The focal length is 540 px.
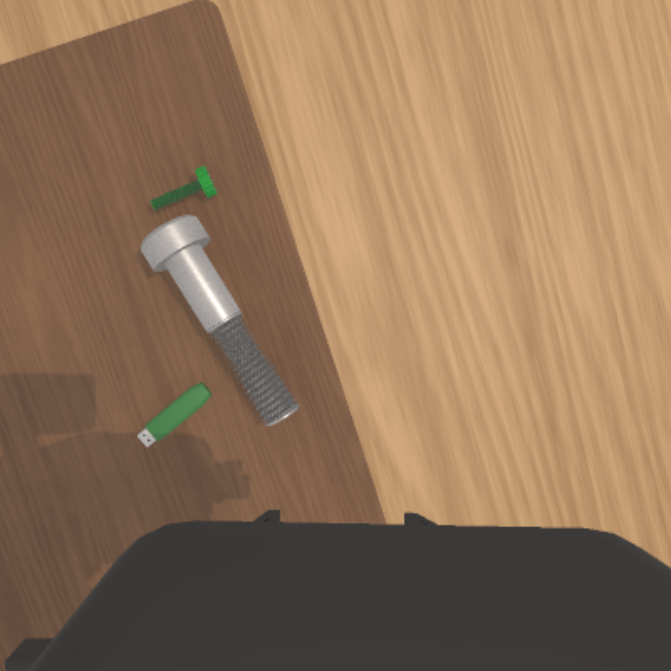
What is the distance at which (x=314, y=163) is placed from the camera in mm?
281

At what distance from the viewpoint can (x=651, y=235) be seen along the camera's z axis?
11.64 inches

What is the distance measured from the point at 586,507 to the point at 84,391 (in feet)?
0.905

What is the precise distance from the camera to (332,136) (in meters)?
0.281

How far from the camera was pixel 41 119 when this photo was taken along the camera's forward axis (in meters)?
0.269

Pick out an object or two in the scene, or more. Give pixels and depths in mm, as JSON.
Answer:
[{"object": "plug", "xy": [175, 413], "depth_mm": 272}, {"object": "bolt", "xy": [217, 311], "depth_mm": 254}]

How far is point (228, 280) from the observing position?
0.915 feet

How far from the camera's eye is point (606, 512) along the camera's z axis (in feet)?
0.985

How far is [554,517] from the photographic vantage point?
0.298 m

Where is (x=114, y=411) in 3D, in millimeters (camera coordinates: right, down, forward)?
(-115, 40, 277)

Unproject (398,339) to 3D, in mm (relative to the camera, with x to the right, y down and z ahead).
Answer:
(32, 3, 288)

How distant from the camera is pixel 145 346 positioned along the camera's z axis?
277 mm
